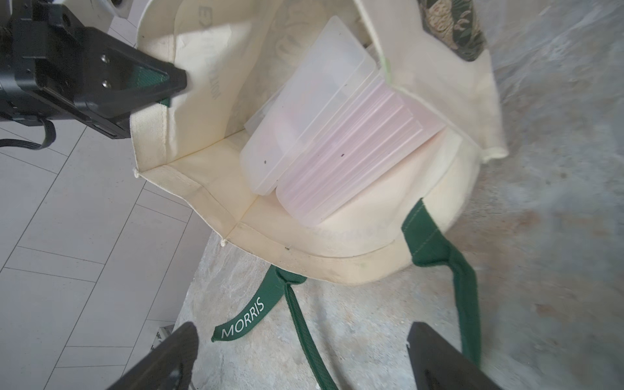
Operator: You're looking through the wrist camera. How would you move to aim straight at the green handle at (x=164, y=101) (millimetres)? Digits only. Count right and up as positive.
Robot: [-140, +76]
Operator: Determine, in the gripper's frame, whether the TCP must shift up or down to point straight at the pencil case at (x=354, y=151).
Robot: up
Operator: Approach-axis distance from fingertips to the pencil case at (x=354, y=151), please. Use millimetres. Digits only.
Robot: 169
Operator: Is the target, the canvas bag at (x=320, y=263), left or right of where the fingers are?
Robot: right
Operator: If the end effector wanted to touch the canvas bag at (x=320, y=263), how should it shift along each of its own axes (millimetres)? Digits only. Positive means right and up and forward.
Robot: [+18, -86, +139]
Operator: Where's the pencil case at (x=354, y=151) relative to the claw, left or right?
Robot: right
